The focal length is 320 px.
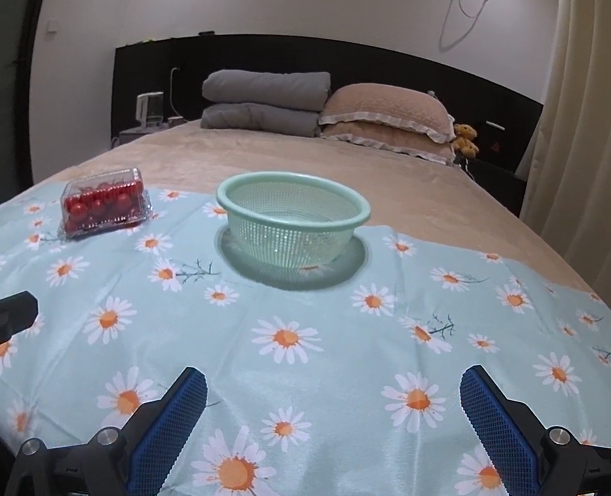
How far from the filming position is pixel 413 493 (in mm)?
165

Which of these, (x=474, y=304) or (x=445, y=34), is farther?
(x=445, y=34)

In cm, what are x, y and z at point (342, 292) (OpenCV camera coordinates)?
(4.4, 5.3, 37.3)

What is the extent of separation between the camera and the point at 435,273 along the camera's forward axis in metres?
0.42

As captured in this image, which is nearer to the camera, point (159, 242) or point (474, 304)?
point (474, 304)

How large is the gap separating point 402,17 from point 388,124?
2.806ft

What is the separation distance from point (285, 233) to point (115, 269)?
0.709ft

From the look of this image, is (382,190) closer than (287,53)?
Yes

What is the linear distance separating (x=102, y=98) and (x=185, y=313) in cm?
239.2

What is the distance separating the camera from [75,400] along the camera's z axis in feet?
0.64

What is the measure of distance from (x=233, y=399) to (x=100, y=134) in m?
2.48

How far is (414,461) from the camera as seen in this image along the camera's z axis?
7.28 inches

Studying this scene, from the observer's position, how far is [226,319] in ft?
0.99

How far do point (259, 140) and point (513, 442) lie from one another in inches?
50.80

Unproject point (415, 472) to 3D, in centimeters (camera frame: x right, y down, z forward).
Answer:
(7.8, 16.2, 17.8)

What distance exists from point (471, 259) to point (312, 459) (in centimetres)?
42.1

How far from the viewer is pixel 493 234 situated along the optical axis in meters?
0.63

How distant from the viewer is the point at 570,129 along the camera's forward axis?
3.580 ft

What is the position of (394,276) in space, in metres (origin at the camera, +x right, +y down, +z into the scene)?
(0.118, 0.036, 0.406)

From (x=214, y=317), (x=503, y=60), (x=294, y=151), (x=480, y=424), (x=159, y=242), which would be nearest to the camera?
(x=480, y=424)

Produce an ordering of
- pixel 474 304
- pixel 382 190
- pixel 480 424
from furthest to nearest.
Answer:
pixel 382 190 → pixel 474 304 → pixel 480 424

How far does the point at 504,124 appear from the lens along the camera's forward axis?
161.8 centimetres

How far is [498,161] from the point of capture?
1.70m
